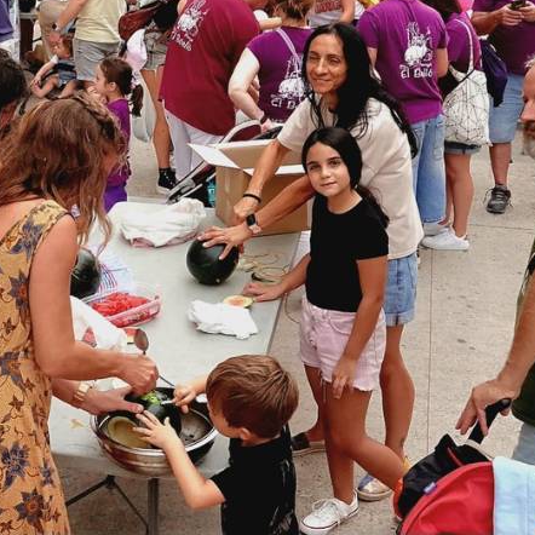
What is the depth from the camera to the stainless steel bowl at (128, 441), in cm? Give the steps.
Opposite edges: (102, 452), (208, 411)
Actual size across the view ≈ 35.3 cm
Size in pixels = sqrt((208 - 102)^2 + (452 - 411)^2) = 114 px
Focal length ≈ 1010 px
Depth = focal length * actual size / size in pixels = 1010 * 35.3 / 114 = 312.7 cm
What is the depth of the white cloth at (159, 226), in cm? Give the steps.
Opposite edges: (112, 220), (207, 214)
Actual size across the view ≈ 44.5 cm
Size in pixels = sqrt((207 - 112)^2 + (220 - 214)^2) = 95 px
Depth = focal length * actual size / size in pixels = 1010 * 44.5 / 95 = 473.1 cm
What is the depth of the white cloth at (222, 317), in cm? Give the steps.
Opposite edges: (187, 314), (256, 325)
Actual size across the view ≈ 26.7 cm
Size in pixels = sqrt((256 - 187)^2 + (325 - 314)^2) = 70 px
Depth = focal length * actual size / size in pixels = 1010 * 26.7 / 70 = 385.2 cm
